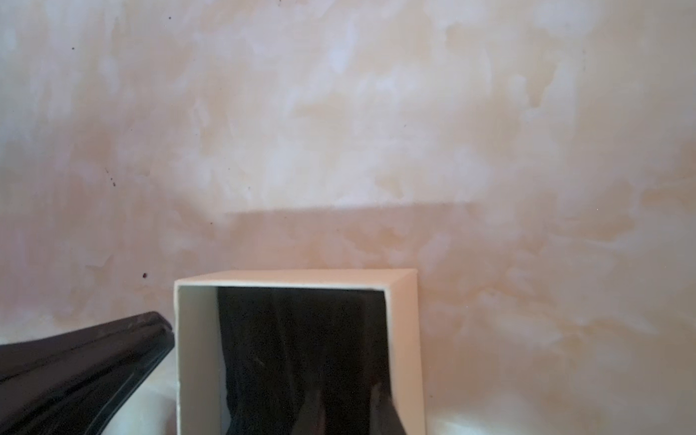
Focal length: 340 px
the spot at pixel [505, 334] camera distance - 0.109 meters
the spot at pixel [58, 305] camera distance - 0.209 meters
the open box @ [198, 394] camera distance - 0.128 meters
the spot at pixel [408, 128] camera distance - 0.123 meters
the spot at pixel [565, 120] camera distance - 0.104 meters
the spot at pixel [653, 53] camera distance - 0.096 meters
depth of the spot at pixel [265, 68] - 0.150 meters
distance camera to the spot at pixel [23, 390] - 0.084 meters
